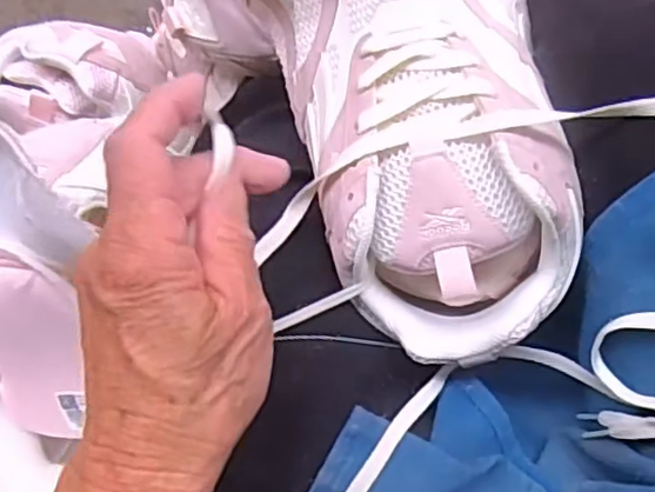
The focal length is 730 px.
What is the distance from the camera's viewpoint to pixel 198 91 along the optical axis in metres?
0.28

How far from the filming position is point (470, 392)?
14.57 inches

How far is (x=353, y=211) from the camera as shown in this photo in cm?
33.3

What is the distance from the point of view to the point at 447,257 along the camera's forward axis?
1.077 feet

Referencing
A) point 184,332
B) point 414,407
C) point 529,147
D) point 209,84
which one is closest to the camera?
point 184,332

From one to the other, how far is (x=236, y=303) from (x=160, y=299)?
0.03 metres

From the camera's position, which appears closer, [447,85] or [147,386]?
[147,386]

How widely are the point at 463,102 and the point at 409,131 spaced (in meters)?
0.03

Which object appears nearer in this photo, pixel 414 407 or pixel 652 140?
pixel 652 140

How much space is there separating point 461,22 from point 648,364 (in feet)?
0.61

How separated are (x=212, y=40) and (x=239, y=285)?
32.5cm

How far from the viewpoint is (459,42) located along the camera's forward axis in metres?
0.33

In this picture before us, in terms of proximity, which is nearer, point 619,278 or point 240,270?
point 240,270

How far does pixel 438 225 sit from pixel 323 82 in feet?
0.32

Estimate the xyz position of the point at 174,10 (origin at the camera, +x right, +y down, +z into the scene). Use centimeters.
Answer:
(-10.6, -16.6, 53.8)

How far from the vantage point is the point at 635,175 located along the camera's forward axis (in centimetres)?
32.1

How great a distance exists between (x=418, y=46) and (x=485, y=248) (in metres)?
0.10

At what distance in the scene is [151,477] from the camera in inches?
9.55

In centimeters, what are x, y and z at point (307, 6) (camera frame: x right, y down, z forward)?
(-0.9, -12.1, 37.8)

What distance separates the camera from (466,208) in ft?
1.06

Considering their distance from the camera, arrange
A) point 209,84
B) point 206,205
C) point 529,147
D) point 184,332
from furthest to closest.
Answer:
point 209,84 > point 529,147 > point 206,205 > point 184,332

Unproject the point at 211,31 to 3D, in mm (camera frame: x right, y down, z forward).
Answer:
(-79, -150, 530)

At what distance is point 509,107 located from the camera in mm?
323
